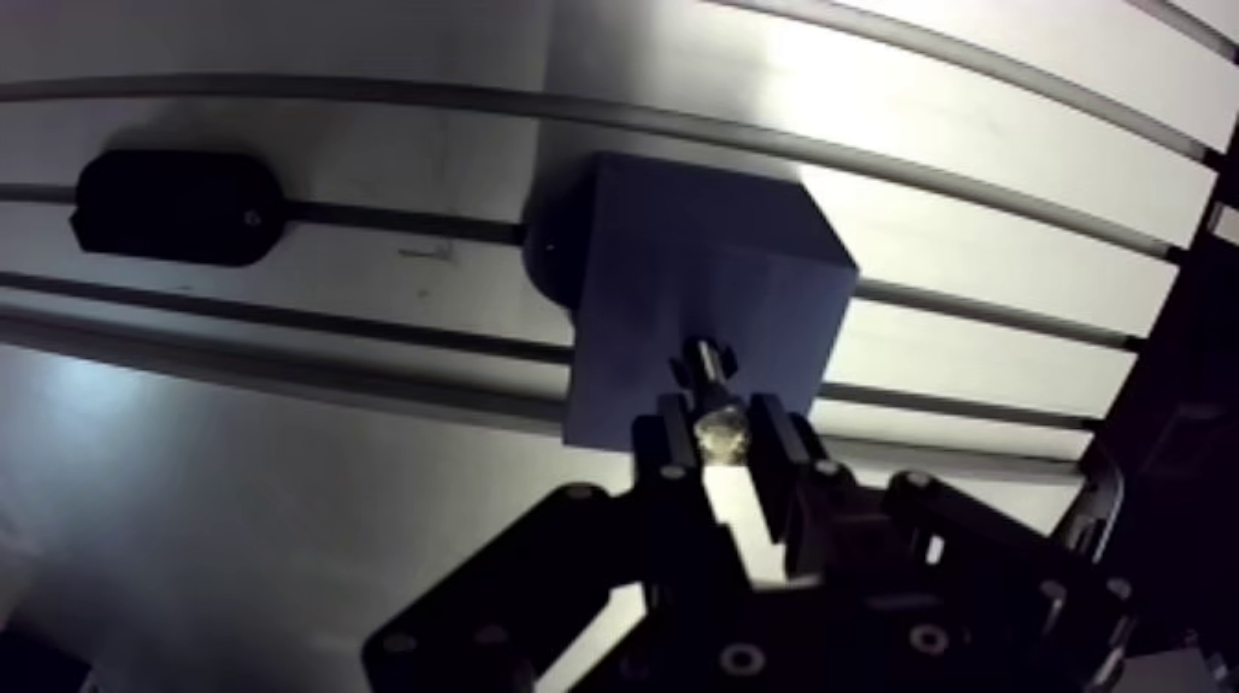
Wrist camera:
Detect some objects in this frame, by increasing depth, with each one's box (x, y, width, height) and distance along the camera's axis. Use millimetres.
blue box: [564, 155, 295, 295]; 181 mm
black plastic part: [72, 151, 216, 116]; 240 mm

